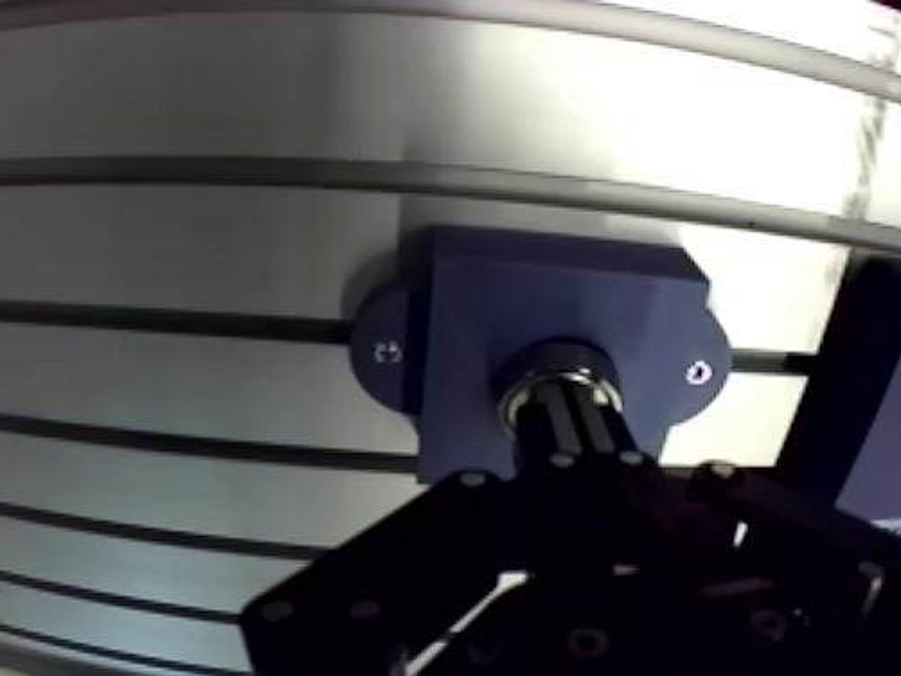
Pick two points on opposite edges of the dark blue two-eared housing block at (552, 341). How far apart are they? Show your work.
True size ≈ 11.1 cm
Opposite edges: (351, 361), (722, 326)
Size in pixels = sqrt((722 - 351)^2 + (361 - 326)^2) = 373 px
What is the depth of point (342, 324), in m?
0.215
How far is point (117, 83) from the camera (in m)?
0.170
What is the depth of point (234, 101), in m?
0.174
